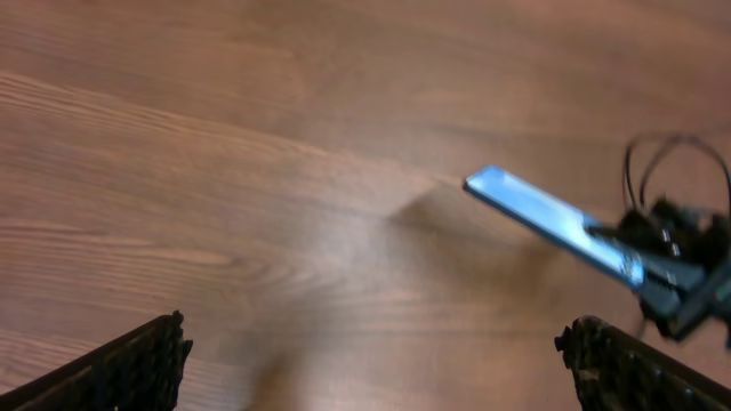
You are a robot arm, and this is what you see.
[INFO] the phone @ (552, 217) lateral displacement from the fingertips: right: 16 centimetres
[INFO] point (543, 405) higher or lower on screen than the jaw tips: lower
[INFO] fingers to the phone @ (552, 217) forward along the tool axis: 22 centimetres
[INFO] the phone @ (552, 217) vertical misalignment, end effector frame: down: 8 centimetres
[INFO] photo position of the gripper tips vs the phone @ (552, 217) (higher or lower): lower
